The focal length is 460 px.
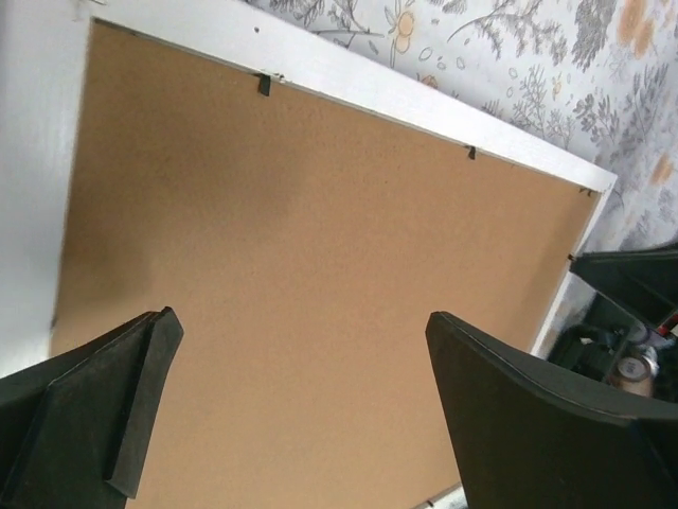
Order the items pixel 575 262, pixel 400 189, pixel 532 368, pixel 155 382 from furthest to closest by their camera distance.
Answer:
pixel 575 262
pixel 400 189
pixel 155 382
pixel 532 368

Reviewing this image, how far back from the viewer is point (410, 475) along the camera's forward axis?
0.376 metres

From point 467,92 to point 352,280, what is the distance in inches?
5.10

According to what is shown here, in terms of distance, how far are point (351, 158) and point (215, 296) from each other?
85mm

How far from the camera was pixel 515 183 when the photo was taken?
310mm

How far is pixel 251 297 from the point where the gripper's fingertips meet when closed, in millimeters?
56

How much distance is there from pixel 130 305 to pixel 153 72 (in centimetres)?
8.3

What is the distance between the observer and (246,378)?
0.212 m

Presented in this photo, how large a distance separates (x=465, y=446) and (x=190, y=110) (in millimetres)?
134

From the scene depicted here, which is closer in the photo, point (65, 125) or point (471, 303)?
point (65, 125)

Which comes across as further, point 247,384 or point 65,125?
point 247,384

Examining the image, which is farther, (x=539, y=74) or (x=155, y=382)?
(x=539, y=74)

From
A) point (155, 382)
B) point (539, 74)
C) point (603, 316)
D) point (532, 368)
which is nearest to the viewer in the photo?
point (532, 368)

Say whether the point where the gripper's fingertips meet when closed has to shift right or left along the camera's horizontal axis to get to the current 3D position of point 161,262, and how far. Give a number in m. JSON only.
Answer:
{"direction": "left", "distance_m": 0.053}

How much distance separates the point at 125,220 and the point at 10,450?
0.335 feet

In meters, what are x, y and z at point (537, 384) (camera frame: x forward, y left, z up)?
(0.087, -0.037, -0.024)

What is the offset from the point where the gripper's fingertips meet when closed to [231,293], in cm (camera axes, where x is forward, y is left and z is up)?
(4.2, 3.2, 0.4)

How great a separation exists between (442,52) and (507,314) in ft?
0.743

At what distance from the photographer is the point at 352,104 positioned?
19.5 cm

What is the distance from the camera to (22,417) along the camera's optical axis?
0.067 meters

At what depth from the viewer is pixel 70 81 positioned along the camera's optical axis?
134 mm

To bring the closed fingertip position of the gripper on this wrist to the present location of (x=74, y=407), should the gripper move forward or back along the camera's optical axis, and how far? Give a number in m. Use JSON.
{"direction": "back", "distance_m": 0.065}

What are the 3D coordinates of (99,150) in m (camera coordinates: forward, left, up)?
(0.142, 0.078, 0.034)

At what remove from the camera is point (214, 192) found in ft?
0.557

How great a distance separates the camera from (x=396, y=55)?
22.1cm

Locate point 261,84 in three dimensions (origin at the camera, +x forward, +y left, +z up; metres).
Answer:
(0.167, 0.029, 0.063)

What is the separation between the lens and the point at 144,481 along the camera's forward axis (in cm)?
19.3
